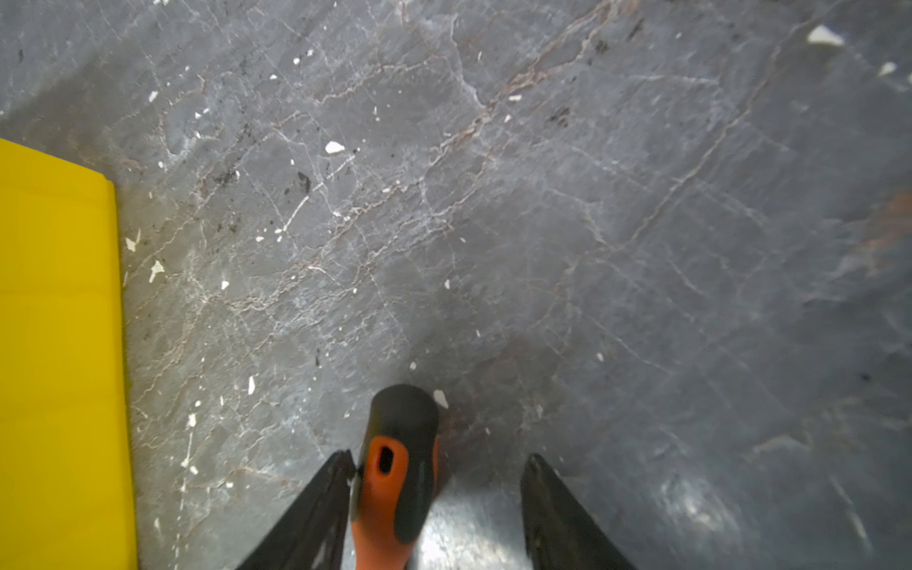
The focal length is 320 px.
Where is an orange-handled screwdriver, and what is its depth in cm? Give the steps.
Position in the image: (394, 488)
Opposite edges: (357, 472), (435, 489)
Size in pixels = sqrt((435 - 357)^2 + (489 - 472)^2) = 80 px
Physical size ≈ 2.4 cm
Depth = focal length * physical size / size in pixels = 320 * 2.4 / 80 = 9.6 cm
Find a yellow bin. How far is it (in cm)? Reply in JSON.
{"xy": [68, 519], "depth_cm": 12.9}
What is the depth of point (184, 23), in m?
0.17
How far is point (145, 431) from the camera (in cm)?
15.4
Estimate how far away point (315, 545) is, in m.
0.07
